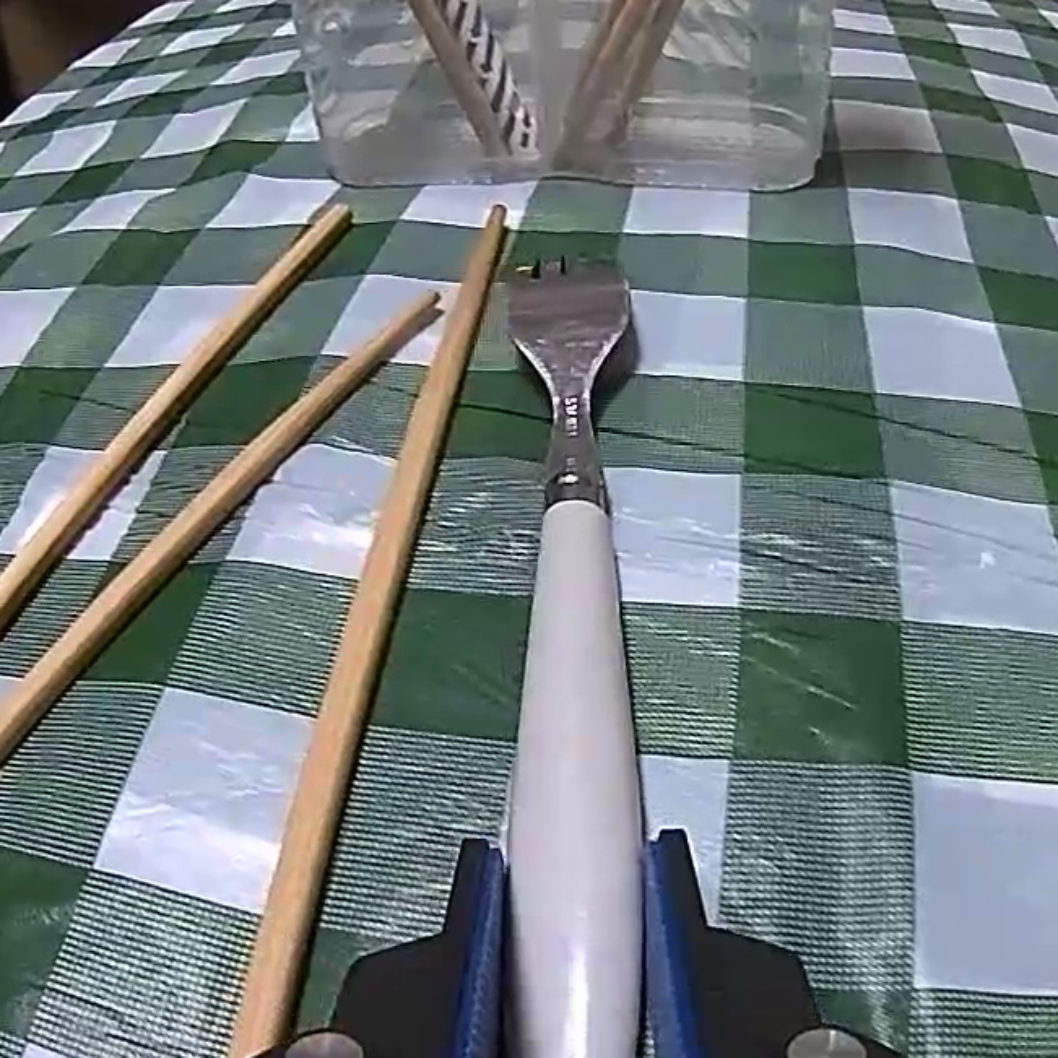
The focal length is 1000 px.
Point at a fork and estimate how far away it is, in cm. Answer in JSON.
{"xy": [574, 702], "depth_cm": 13.5}
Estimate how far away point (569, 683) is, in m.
0.138
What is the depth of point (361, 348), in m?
0.201
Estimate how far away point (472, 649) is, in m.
0.156
